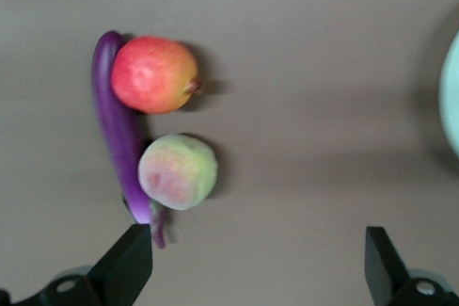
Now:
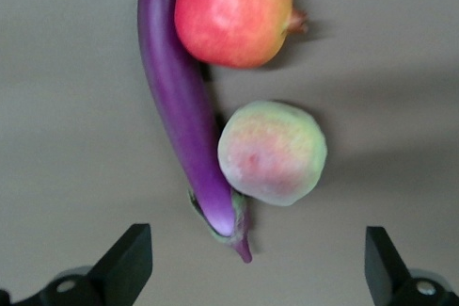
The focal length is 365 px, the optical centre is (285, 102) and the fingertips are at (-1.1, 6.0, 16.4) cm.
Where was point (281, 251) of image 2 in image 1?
[190, 241]
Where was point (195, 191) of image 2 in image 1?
[125, 194]
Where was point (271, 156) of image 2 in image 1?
[168, 176]
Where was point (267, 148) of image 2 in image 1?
[166, 170]
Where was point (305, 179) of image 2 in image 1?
[192, 193]
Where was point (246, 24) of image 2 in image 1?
[153, 90]
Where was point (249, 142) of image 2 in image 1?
[155, 165]
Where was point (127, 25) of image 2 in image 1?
[88, 69]
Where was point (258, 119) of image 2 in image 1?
[164, 149]
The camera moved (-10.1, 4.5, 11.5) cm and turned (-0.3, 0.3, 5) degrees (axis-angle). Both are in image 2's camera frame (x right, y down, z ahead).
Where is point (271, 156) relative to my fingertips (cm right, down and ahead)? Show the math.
In image 1: (168, 176)
Lens distortion: small
Corrected for the turn = (168, 176) rotated by (0.3, -0.3, -5) degrees = (173, 184)
Shift in x = 173 - 271 = -98 px
Pixels from centre = 173 - 285 = -112 px
Depth = (focal length * move right - pixels from centre * move ahead) / shift = (365 * (-10.1) - (-112) * 11.5) / (-98) = (-3686.5 - (-1288)) / (-98) = -2398.5 / (-98) = 24.5 cm
Right of the camera = (x - centre x) * depth / focal length = (271 - 285) * 24.5 / 365 = -0.9 cm
Down from the camera = (y - centre y) * depth / focal length = (156 - 102) * 24.5 / 365 = 3.6 cm
From the fingertips = (right, down, depth) - fingertips = (-0.9, 3.6, 24.5) - (-1.1, 6.0, 16.4) = (0.2, -2.4, 8.1) cm
Between the fingers? no
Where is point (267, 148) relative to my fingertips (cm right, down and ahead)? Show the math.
In image 1: (166, 170)
Lens distortion: small
Corrected for the turn = (166, 170) rotated by (0.3, -0.3, -5) degrees = (170, 178)
Shift in x = 170 - 267 = -97 px
Pixels from centre = 170 - 285 = -115 px
Depth = (focal length * move right - pixels from centre * move ahead) / shift = (365 * (-10.1) - (-115) * 11.5) / (-97) = (-3686.5 - (-1322.5)) / (-97) = -2364 / (-97) = 24.4 cm
Right of the camera = (x - centre x) * depth / focal length = (267 - 285) * 24.4 / 365 = -1.2 cm
Down from the camera = (y - centre y) * depth / focal length = (148 - 102) * 24.4 / 365 = 3.1 cm
From the fingertips = (right, down, depth) - fingertips = (-1.2, 3.1, 24.4) - (-1.1, 6.0, 16.4) = (-0.1, -2.9, 8.0) cm
Between the fingers? no
